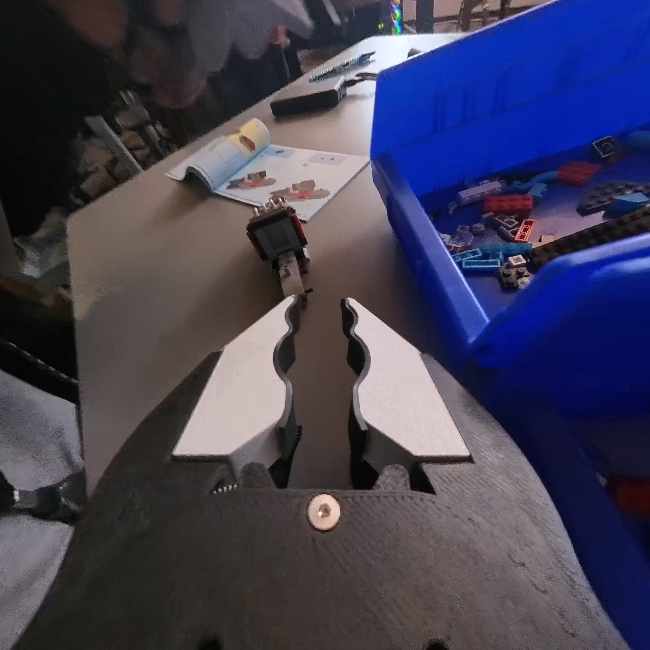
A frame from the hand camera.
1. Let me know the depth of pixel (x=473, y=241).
21.7 cm
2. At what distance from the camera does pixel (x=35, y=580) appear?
14.8 cm
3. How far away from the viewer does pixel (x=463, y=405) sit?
7.7 cm
